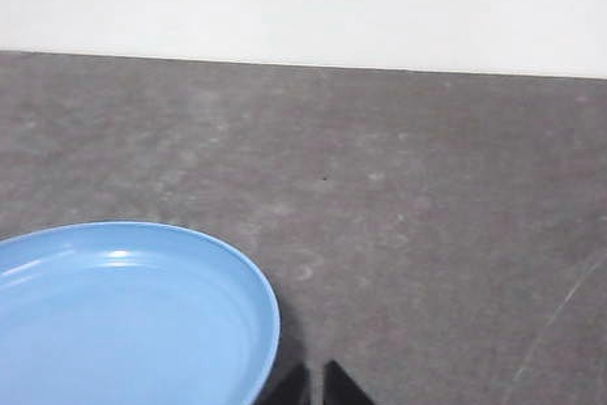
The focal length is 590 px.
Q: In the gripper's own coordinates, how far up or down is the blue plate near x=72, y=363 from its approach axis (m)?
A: The up/down offset of the blue plate near x=72, y=363 from the tool axis, in the end effector's frame, is 0.090m down.
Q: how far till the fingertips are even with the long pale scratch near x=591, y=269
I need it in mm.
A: Estimated 225mm.
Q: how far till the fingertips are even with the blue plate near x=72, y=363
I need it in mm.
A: Estimated 147mm.
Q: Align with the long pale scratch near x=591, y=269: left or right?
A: Easy: right.
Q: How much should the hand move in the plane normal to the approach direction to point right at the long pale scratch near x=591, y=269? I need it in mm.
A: Aligning the claw with the long pale scratch near x=591, y=269 in the gripper's own frame takes 169mm right and 75mm down.
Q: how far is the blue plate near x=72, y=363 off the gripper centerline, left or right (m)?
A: 0.120m left to line up with the blue plate near x=72, y=363.
